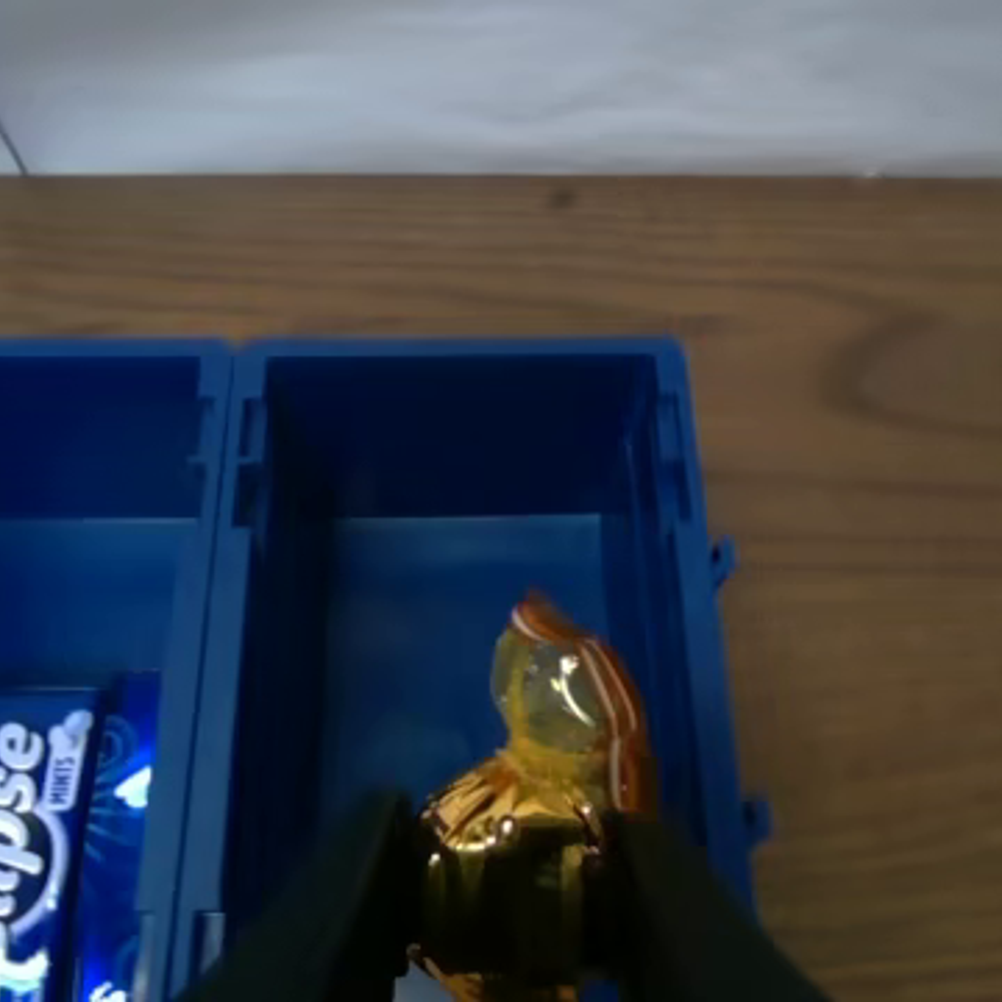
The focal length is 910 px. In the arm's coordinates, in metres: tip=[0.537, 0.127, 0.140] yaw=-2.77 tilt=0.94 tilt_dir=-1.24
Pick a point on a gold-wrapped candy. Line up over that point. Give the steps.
Gold-wrapped candy: at (552, 730)
Spot straight below the gripper: (526, 789)
Gap right in the picture ≈ 0.002 m
Gap up in the picture ≈ 0.006 m
Picture right, in the arm's axes = (cos(yaw), sin(yaw)) = (cos(-2.77), sin(-2.77)) = (-0.932, -0.363)
Picture up, in the arm's axes = (-sin(yaw), cos(yaw)) = (0.363, -0.932)
Move = gap right · picture right + gap up · picture up = 0.002 · (-0.932, -0.363) + 0.006 · (0.363, -0.932) = (0.000, -0.006) m
New position = tip + move = (0.537, 0.127) + (0.000, -0.006) = (0.537, 0.121) m
Distance to move = √(0.000² + (-0.006)²) = 0.006 m
Lined up already (within 0.02 m)? 0.006 < 0.02, so yes
